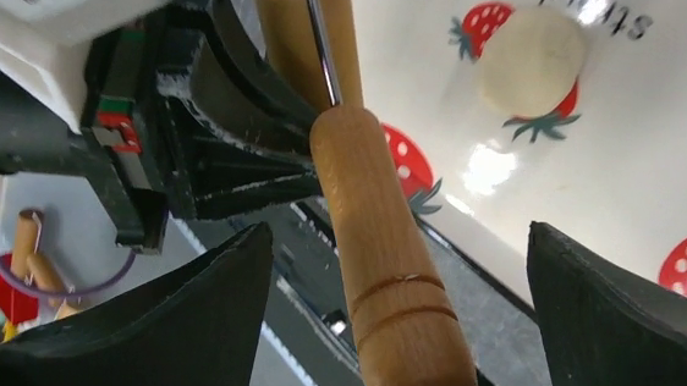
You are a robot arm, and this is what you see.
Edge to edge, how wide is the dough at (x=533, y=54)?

It measures about 56 millimeters.

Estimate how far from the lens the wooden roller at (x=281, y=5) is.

The wooden roller at (x=281, y=5) sits about 208 millimeters away.

